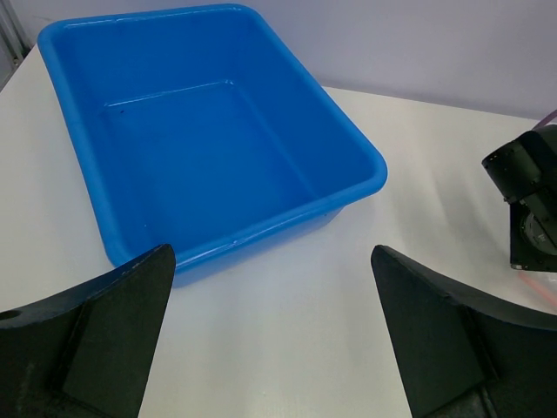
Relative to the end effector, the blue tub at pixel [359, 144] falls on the right.
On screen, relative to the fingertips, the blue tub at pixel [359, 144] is higher.
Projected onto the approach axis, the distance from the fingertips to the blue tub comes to 24.4 cm.
